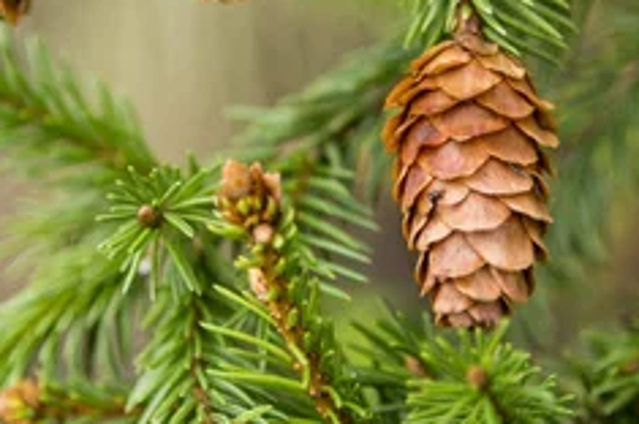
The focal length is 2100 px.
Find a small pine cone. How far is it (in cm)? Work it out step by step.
Pixel: (471, 178)
Opposite edges: (463, 31), (479, 327)
Apparent size = sqrt((479 - 463)**2 + (327 - 31)**2) = 296 px
Actual size ~ 4.6 cm
Depth = focal length * actual size / apparent size = 2100 * 4.6 / 296 = 32.6 cm
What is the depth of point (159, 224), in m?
0.34
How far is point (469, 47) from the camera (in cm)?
33.5
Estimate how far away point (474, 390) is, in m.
0.32
